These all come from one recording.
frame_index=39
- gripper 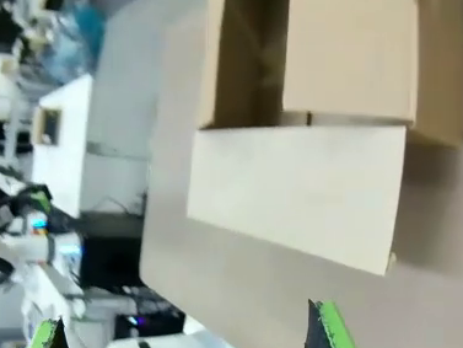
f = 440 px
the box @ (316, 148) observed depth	17 inches.
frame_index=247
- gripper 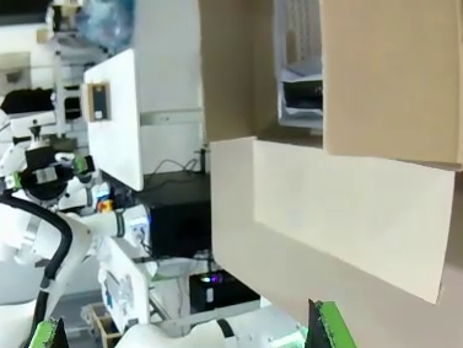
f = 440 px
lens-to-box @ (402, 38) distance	14 inches.
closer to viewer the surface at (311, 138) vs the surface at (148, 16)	The surface at (311, 138).
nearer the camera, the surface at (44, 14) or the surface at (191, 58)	The surface at (191, 58).
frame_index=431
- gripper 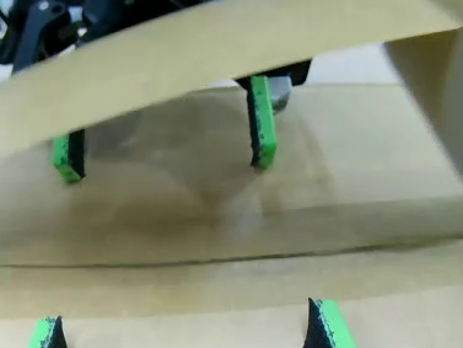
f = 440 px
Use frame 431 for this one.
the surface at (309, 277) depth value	7 inches.
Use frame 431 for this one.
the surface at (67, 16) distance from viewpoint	8 inches.
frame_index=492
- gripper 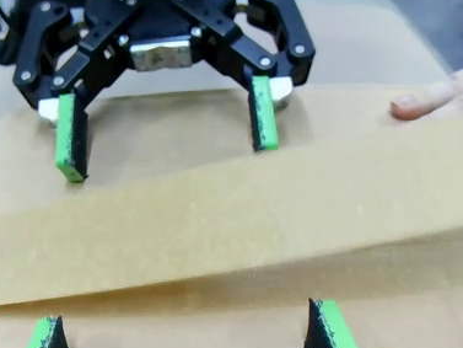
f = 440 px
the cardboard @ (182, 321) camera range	6 inches.
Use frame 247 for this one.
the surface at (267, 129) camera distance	26 inches.
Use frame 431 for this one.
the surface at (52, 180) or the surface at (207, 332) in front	The surface at (207, 332).
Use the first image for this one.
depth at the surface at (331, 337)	5 inches.
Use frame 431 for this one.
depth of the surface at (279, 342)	6 inches.
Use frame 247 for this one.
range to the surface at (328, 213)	20 inches.
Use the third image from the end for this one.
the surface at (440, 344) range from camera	19 inches.
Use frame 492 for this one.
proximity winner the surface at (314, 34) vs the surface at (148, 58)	The surface at (148, 58).
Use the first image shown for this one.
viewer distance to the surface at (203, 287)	30 inches.
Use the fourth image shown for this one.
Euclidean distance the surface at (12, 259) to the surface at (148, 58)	5 inches.
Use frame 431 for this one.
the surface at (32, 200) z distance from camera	8 inches.
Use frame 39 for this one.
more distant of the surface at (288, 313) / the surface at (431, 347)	The surface at (288, 313).
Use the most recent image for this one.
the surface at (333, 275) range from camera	7 inches.
